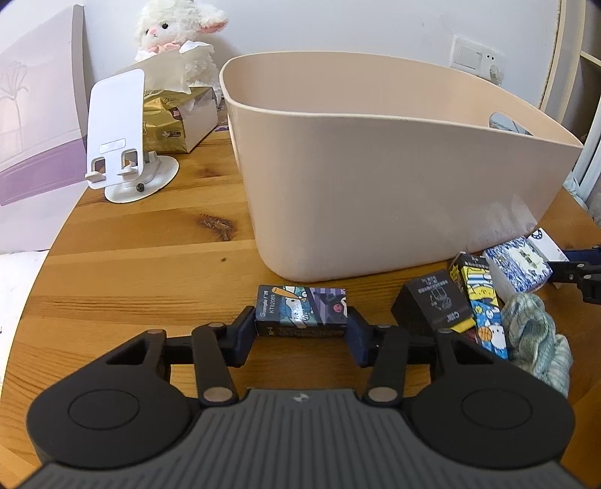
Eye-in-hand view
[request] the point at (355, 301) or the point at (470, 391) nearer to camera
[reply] point at (470, 391)
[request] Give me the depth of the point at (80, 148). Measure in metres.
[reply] 0.397
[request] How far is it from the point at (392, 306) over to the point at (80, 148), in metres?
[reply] 0.585
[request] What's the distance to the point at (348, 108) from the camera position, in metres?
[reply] 0.281
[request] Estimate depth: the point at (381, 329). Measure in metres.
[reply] 0.108
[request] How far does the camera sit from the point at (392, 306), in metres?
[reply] 0.167
